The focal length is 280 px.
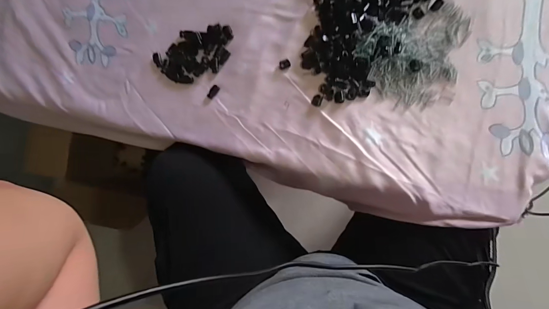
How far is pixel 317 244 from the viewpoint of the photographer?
2.831 feet

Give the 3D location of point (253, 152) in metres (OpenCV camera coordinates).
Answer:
(-0.030, -0.003, 0.397)

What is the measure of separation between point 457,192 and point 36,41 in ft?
2.19

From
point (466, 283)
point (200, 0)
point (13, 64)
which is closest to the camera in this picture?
point (466, 283)

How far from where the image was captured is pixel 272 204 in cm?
86.6

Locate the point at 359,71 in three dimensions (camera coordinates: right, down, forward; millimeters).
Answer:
(112, -109, 372)

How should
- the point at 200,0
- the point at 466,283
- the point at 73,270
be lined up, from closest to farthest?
the point at 73,270 → the point at 466,283 → the point at 200,0

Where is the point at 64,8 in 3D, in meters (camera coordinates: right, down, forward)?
(-0.334, -0.231, 0.449)

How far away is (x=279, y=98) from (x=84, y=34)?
0.33m

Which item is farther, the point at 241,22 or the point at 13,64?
the point at 13,64

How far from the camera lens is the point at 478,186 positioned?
35.2cm

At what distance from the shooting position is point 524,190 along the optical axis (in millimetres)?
343

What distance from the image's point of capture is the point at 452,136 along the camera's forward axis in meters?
0.36

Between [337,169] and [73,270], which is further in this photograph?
[337,169]

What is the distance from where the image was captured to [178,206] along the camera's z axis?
1.357ft

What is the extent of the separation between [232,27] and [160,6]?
0.386ft

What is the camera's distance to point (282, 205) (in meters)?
0.87

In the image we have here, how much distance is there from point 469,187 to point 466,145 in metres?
0.05

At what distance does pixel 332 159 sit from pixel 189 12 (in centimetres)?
29.9

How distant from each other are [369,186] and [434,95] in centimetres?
14.4

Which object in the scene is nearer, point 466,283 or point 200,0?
point 466,283

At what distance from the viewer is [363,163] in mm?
373

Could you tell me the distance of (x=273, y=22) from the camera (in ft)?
1.31
